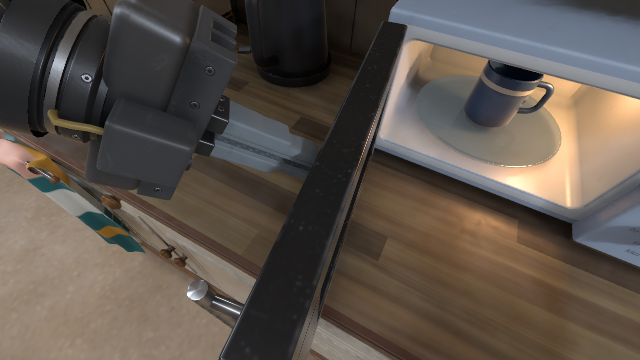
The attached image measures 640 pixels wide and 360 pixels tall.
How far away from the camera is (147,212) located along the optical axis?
41.7 cm

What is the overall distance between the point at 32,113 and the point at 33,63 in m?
0.02

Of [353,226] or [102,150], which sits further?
[353,226]

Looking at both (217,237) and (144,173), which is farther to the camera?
(217,237)

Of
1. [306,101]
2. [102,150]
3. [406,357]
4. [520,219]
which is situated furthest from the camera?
[306,101]

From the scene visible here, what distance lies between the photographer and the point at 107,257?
128.1 cm

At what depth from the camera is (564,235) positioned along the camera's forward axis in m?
0.41

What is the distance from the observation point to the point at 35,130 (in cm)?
13.0

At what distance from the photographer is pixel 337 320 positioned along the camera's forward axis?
0.33 m

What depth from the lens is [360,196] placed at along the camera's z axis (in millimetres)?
440

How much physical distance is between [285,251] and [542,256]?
424mm

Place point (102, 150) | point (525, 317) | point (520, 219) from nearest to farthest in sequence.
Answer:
1. point (102, 150)
2. point (525, 317)
3. point (520, 219)

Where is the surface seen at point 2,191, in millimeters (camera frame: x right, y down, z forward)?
(-1719, 62, 1477)

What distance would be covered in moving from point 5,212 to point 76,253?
51.4 cm

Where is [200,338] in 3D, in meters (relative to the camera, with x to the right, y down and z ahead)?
(-0.481, 0.638, 1.098)

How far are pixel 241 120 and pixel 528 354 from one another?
0.40 m

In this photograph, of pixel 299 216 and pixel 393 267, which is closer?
pixel 299 216

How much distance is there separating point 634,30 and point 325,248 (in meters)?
0.43

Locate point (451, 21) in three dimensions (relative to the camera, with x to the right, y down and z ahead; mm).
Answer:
(144, -174, 299)

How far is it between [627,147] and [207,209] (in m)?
0.57

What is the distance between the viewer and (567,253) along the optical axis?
0.39 meters

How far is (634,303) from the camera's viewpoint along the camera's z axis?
13.93 inches

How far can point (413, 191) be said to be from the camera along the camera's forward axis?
449mm
